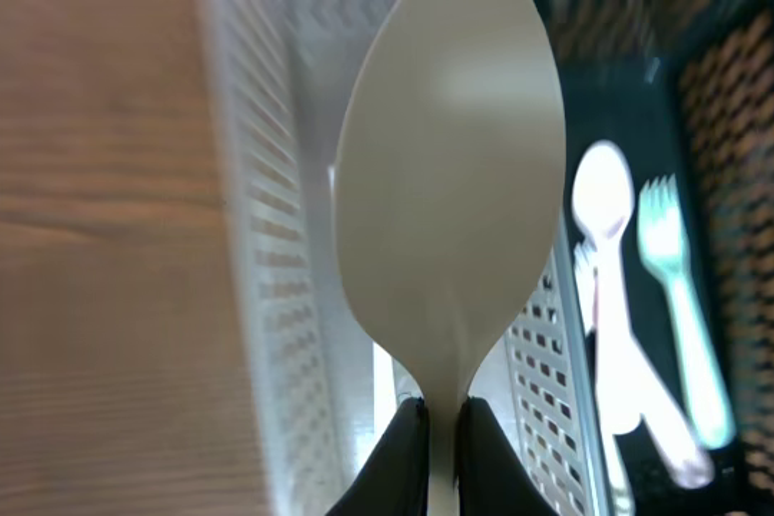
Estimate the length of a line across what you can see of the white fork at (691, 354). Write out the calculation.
Real span ≈ 16.0 cm
Opposite edges: (649, 183), (714, 448)
Apparent span = √((714 - 649)² + (448 - 183)²) = 273 px
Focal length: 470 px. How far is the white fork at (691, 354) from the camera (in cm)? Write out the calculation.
Distance = focal length × real span / apparent span = 470 × 16.0 / 273 = 27.5 cm
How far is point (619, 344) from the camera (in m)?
0.27
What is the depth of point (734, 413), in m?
0.27
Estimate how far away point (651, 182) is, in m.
0.28
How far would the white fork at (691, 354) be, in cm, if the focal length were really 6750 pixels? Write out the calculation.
Distance = focal length × real span / apparent span = 6750 × 16.0 / 273 = 395.6 cm
